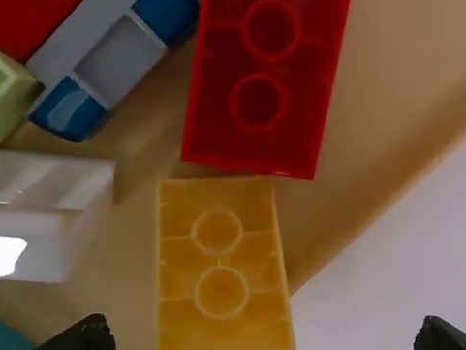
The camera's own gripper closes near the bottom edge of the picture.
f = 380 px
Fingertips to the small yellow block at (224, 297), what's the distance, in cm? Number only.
1.5
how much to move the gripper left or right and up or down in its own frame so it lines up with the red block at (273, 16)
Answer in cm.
0.2 right / 7.2 up
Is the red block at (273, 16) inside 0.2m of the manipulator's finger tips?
Yes.
